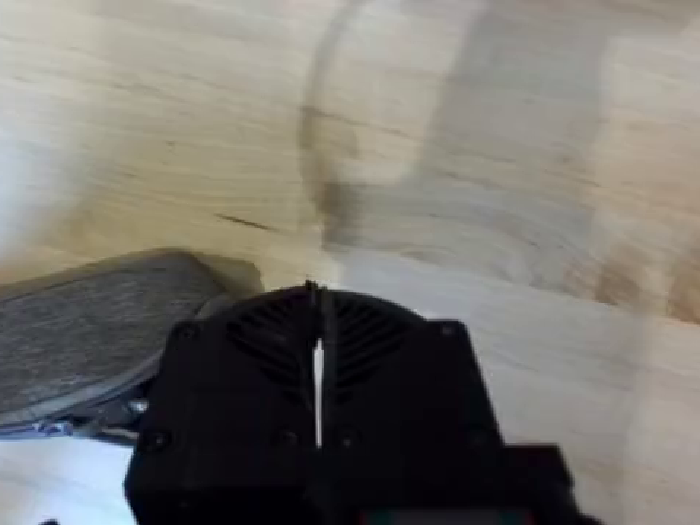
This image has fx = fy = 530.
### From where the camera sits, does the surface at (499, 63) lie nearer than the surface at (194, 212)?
Yes.

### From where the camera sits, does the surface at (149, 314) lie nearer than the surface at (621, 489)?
Yes.

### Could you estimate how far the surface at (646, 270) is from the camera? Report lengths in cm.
The camera is 27 centimeters from the surface at (646, 270).

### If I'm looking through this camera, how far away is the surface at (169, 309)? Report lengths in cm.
Around 26 centimeters.

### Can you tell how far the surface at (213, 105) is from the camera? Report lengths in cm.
I'd estimate 27 centimeters.

